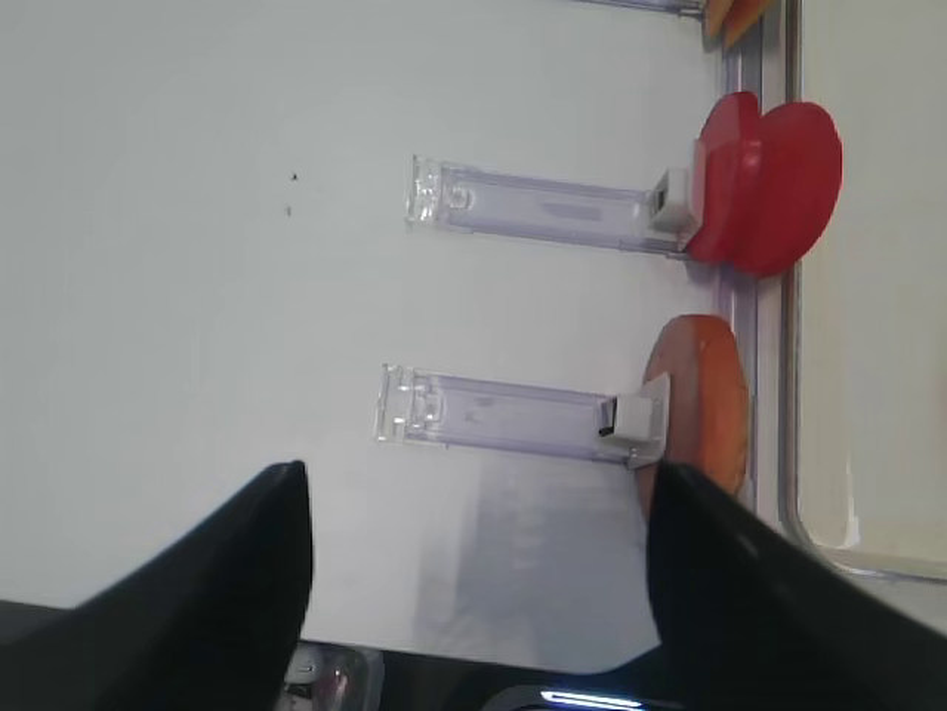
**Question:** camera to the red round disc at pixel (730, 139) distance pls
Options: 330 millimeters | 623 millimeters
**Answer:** 330 millimeters

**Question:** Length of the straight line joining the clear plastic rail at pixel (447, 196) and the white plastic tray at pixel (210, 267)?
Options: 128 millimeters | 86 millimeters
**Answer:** 128 millimeters

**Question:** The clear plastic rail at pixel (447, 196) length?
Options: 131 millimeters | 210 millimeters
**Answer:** 131 millimeters

